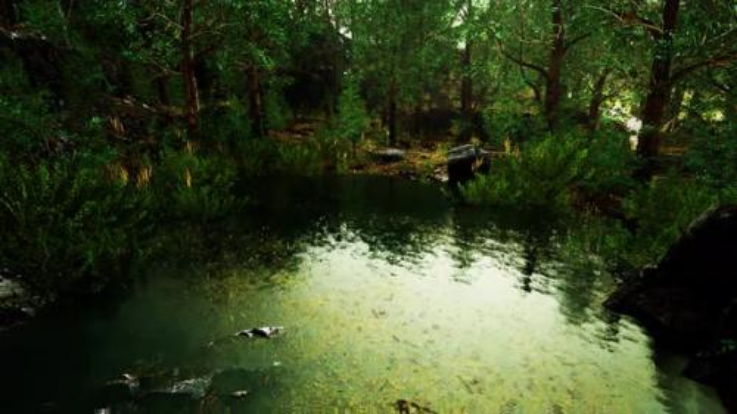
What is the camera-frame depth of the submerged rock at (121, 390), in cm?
422.7
